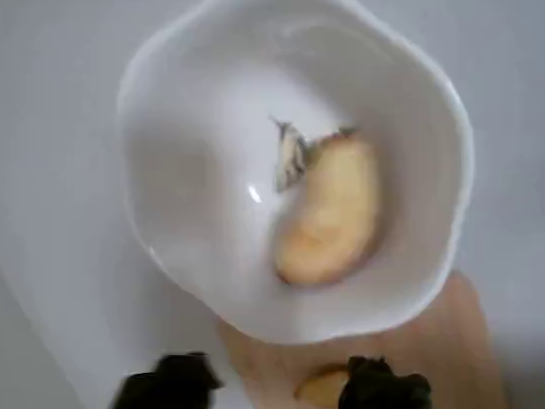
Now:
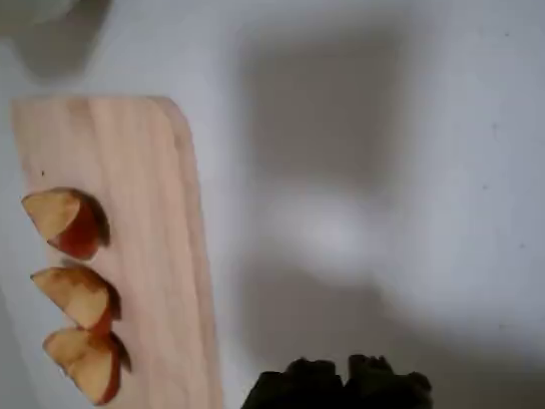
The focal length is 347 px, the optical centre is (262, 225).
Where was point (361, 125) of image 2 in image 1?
out of view
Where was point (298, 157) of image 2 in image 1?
out of view
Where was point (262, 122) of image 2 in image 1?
out of view
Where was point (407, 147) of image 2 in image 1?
out of view
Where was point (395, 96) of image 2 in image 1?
out of view
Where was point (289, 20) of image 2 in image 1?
out of view
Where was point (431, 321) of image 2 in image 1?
out of view
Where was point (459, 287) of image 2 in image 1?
out of view
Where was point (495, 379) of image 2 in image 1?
out of view
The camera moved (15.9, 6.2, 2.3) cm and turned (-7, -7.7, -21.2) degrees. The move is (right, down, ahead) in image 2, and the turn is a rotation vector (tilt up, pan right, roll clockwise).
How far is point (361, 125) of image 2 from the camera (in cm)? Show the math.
In image 1: out of view, so can't triangulate
Depth ≈ 7.5 cm
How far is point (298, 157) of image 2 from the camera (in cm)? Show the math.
In image 1: out of view, so can't triangulate
Depth ≈ 8.6 cm
